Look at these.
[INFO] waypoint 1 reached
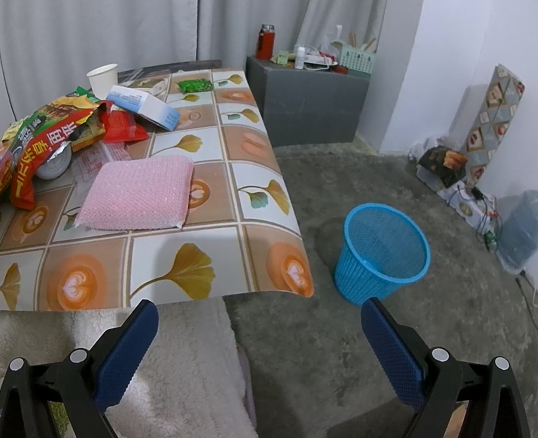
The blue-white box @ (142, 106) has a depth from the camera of 0.267 m.
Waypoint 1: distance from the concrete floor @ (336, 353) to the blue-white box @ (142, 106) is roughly 0.676 m
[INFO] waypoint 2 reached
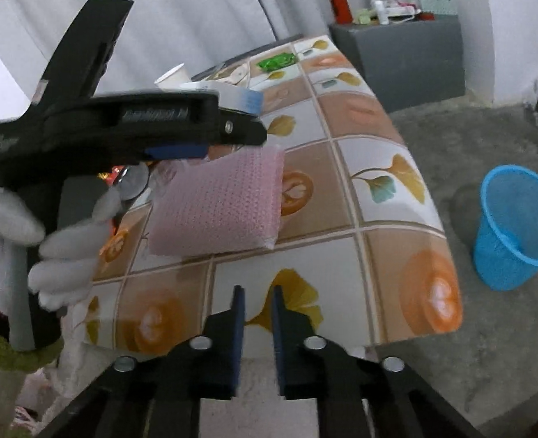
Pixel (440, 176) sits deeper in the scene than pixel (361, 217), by 0.534 m.
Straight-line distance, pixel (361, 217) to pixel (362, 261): 0.031 m.
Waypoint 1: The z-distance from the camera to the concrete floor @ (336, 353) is 0.585 m.
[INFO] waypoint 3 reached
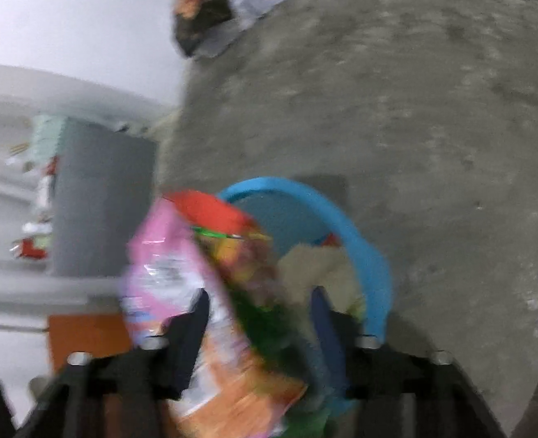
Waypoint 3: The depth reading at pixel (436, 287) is 0.296 m.
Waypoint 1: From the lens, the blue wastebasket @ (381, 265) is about 0.734 m away.
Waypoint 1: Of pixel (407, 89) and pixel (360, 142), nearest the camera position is pixel (407, 89).
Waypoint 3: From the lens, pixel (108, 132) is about 0.808 m away.
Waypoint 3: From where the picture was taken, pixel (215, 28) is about 0.643 m away.
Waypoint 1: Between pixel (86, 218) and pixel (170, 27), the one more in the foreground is pixel (86, 218).
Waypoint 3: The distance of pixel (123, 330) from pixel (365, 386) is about 0.918 m.
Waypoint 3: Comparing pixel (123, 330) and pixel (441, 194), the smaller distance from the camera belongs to pixel (441, 194).
